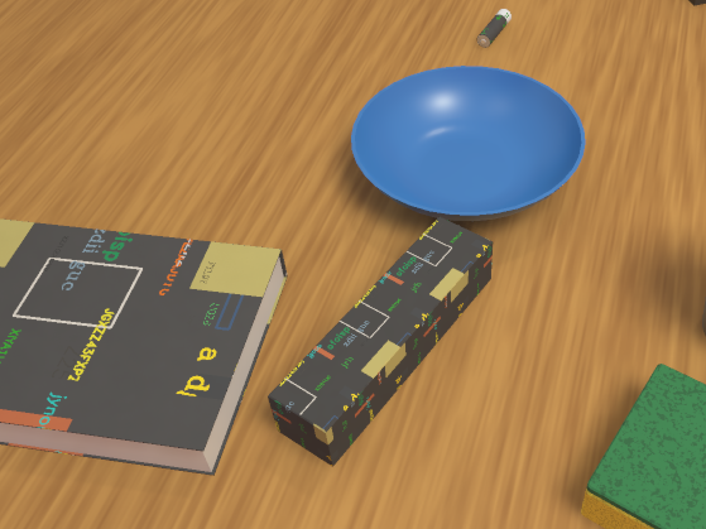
The box at [380, 341] has a depth from the camera of 51.5cm.
When the sponge at [670, 466] and the surface at [387, 67] are compared by camera distance, the farther is the surface at [387, 67].
Looking at the surface at [323, 427] and the battery at [494, 28], the one further back is the battery at [494, 28].
The photo places the surface at [464, 500] at a depth of 48.2cm.
The camera sees the surface at [413, 198] at a depth of 64.3cm.
